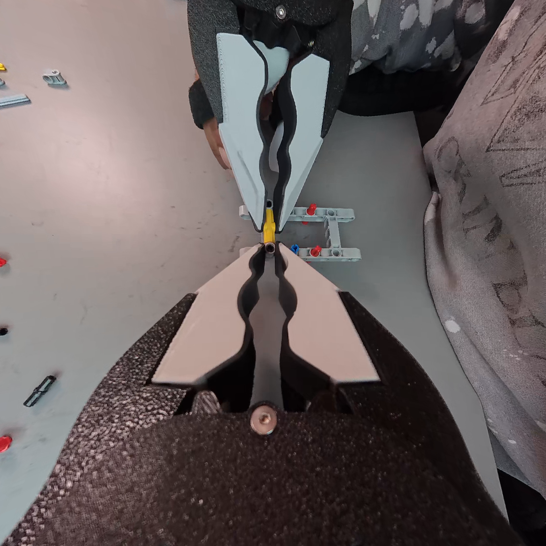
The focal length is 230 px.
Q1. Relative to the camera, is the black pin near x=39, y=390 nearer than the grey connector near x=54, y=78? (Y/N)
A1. Y

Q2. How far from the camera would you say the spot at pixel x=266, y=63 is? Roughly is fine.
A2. 12 cm

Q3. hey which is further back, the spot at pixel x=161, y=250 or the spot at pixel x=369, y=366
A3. The spot at pixel x=161, y=250

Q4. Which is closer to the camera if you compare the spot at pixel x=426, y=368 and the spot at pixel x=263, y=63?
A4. The spot at pixel x=263, y=63

